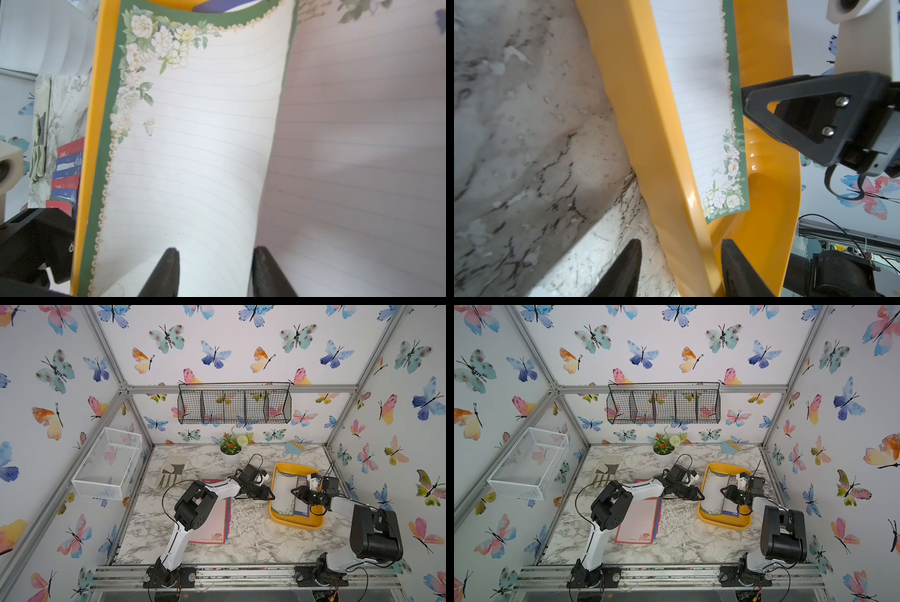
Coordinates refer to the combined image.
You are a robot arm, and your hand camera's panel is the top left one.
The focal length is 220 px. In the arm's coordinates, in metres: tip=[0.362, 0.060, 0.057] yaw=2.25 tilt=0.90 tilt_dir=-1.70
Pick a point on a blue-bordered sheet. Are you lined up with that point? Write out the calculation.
Blue-bordered sheet: at (385, 146)
Going straight down, the gripper lands at: (258, 239)
Gap right in the image: about 0.062 m
Gap up in the image: about 0.046 m
Image right, in the arm's axes = (cos(yaw), sin(yaw)) = (cos(2.25), sin(2.25)) = (-0.628, 0.778)
Image up, in the arm's axes = (-sin(yaw), cos(yaw)) = (-0.778, -0.628)
Move = gap right * image right + gap up * image up = 0.062 * (-0.628, 0.778) + 0.046 * (-0.778, -0.628) = (-0.075, 0.019) m
New position = tip + move = (0.362, 0.060) + (-0.075, 0.019) = (0.287, 0.079) m
Length of the move = sqrt((-0.075)^2 + 0.019^2) = 0.077 m
Lined up (within 0.02 m)? 0.077 >= 0.02, so no
